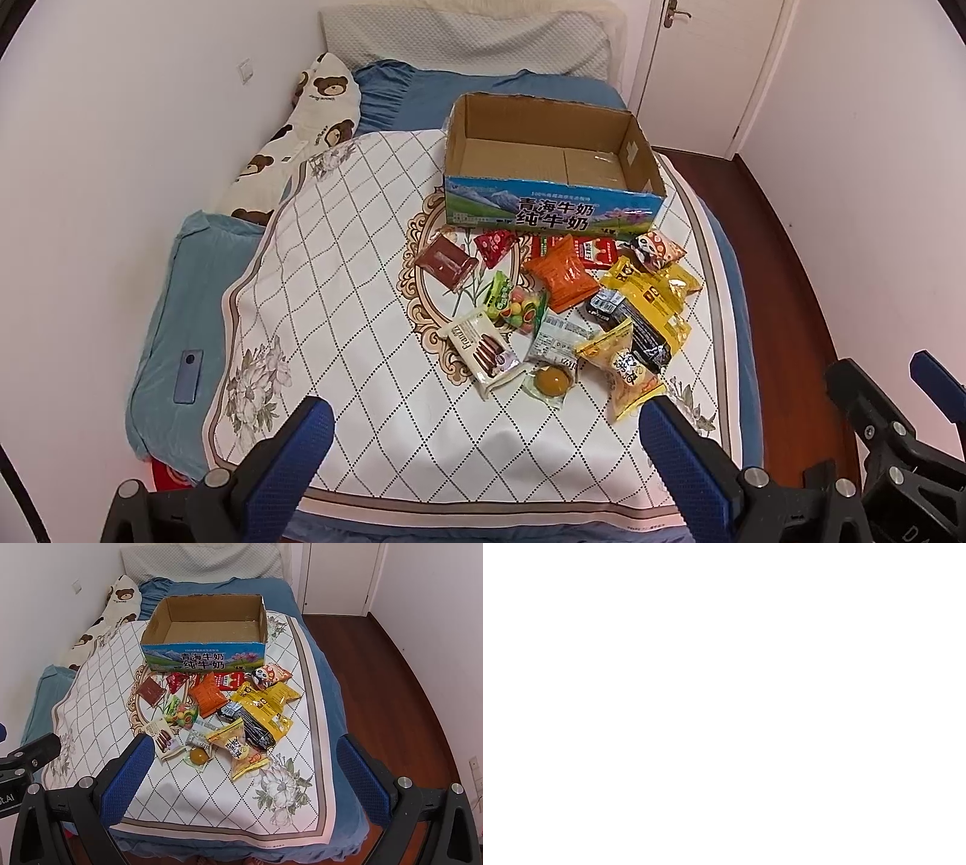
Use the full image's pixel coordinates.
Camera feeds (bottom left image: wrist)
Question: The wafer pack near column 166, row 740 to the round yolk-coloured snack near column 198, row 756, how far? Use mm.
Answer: approx 93mm

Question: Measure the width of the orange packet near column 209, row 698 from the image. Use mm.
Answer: Approximately 73mm.

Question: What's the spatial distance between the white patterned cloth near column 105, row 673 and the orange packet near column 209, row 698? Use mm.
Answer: Around 396mm, point to point.

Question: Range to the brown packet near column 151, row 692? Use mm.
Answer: About 576mm from the camera.

